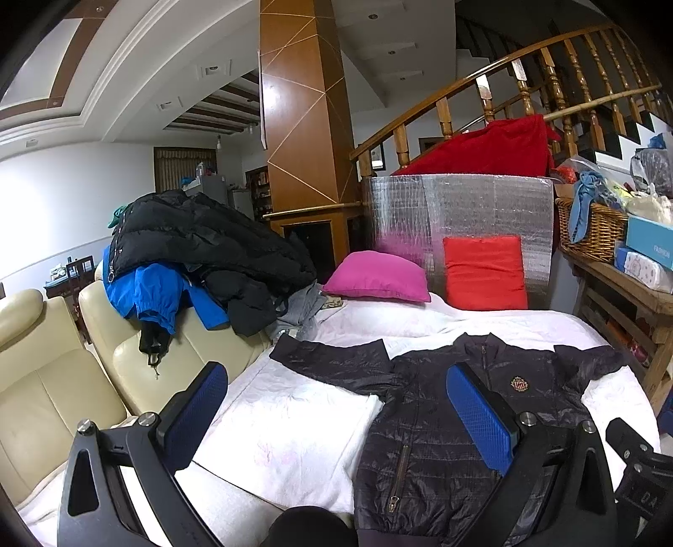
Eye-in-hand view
Which is closer to where the photo was taken from, the point at x=217, y=492 or the point at x=273, y=419?
Options: the point at x=217, y=492 | the point at x=273, y=419
the point at x=217, y=492
Which is closer to where the photo was taken from, the white bed cover seen at x=290, y=438 or the point at x=495, y=226?
Options: the white bed cover seen at x=290, y=438 | the point at x=495, y=226
the white bed cover seen at x=290, y=438
Which is closer to where the photo was taken from, the point at x=467, y=150 or the point at x=420, y=340?
Options: the point at x=420, y=340 | the point at x=467, y=150
the point at x=420, y=340
Which is closer to where the photo was taken from, the point at x=520, y=221 or the point at x=313, y=346?
Options: the point at x=520, y=221 | the point at x=313, y=346
the point at x=313, y=346
Taking depth into account, what's the distance between the white bed cover seen at x=290, y=438 and the point at x=217, y=492?
Options: 40.4 cm | 20.7 cm
20.7 cm
How distant is the point at x=313, y=346 from the point at x=420, y=340?
Options: 73.4 cm | 34.6 cm
34.6 cm
